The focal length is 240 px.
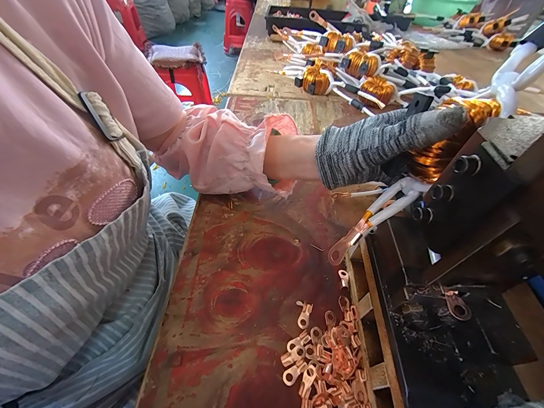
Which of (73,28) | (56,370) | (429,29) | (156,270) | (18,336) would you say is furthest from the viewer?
(429,29)

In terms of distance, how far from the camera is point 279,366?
0.712 ft

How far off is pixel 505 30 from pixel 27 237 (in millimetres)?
1606

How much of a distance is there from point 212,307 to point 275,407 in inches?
3.99

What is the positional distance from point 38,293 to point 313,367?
0.22 metres

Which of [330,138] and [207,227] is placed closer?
[330,138]

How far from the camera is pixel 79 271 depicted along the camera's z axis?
7.03 inches

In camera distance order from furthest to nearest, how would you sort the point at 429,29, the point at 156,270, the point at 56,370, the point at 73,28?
the point at 429,29
the point at 156,270
the point at 56,370
the point at 73,28

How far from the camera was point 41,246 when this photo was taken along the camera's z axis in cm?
15.2

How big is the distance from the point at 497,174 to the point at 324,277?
0.664 ft

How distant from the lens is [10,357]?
15.3 centimetres

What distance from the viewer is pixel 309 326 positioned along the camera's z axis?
242 mm

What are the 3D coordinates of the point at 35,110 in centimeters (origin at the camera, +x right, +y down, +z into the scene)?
(-14.4, -5.7, 14.6)

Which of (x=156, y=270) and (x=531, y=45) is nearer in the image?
(x=531, y=45)

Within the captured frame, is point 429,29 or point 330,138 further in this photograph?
point 429,29

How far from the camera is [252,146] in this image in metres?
0.25

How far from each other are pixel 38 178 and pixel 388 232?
0.846 ft

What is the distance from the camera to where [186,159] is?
295mm

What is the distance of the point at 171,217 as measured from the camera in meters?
0.43

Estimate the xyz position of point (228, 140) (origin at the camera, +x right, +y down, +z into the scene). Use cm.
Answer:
(-5.1, -7.4, 27.7)

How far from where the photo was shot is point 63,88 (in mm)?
164

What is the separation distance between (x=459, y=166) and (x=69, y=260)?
0.795 ft

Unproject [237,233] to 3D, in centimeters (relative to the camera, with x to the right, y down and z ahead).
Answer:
(-4.5, 3.8, 30.9)
